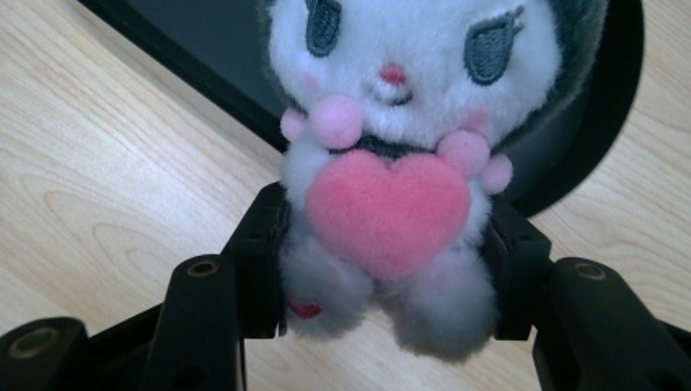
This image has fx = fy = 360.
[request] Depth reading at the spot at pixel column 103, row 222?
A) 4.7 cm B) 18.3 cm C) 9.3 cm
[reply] B
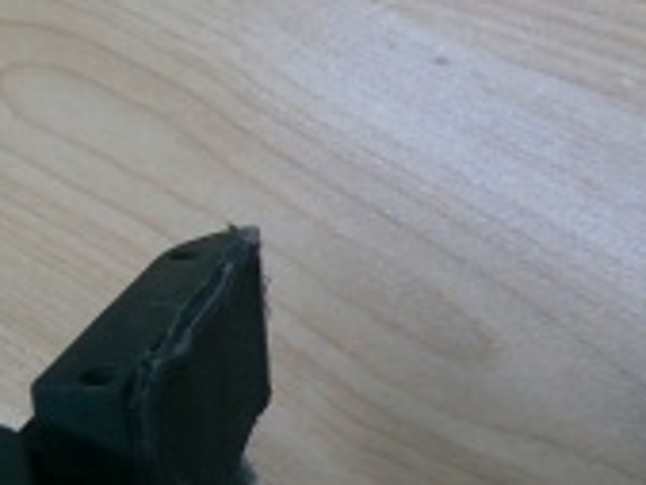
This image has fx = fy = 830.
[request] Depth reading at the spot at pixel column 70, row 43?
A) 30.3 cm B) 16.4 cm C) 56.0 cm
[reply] B
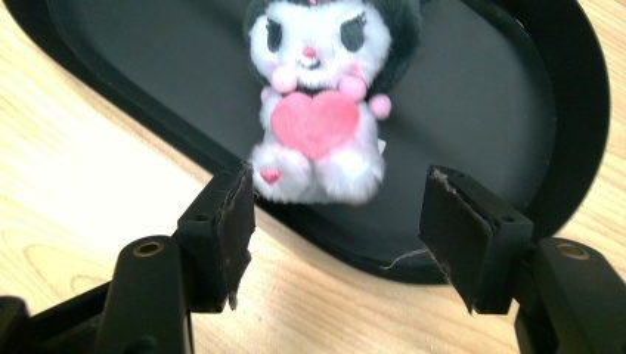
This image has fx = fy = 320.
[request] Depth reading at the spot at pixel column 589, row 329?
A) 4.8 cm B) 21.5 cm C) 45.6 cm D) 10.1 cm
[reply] A
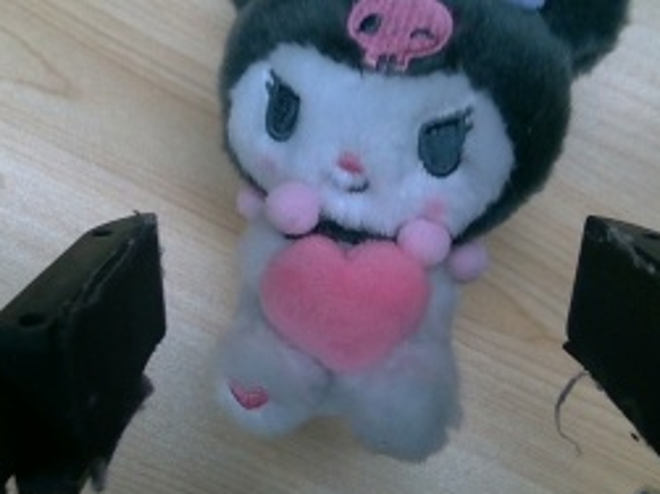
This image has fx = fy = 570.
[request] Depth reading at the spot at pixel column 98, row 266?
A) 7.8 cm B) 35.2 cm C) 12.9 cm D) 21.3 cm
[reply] A
